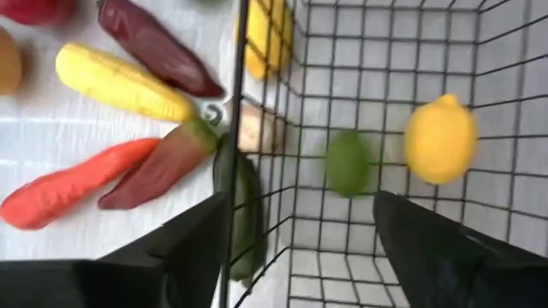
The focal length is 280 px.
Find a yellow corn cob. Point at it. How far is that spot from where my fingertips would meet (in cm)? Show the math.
Where the fingertips would meet: at (302, 205), depth ≈ 11.0 cm
Yellow corn cob: at (120, 83), depth ≈ 23.6 cm
Ahead = object depth − fingertip depth = 23.6 − 11.0 = 12.6 cm
Right of the fingertips ≈ -14.4 cm
Down from the fingertips ≈ -8.2 cm
Distance = √(ahead² + right² + down²) = √(12.6² + (-14.4)² + (-8.2)²) = 20.8 cm
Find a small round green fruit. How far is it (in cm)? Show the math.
Pixel: (348, 162)
Edge pixels: (349, 130), (349, 197)
Apparent span = 197 − 130 = 67 px
Real span ≈ 5.9 cm
Distance = focal length × real span / apparent span = 280 × 5.9 / 67 = 24.7 cm
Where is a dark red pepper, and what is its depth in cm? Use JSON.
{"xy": [158, 165], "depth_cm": 23.7}
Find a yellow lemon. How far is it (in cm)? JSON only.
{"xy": [439, 139], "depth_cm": 19.8}
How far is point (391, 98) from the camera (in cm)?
25.4
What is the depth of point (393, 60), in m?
0.258
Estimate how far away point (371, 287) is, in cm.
25.3
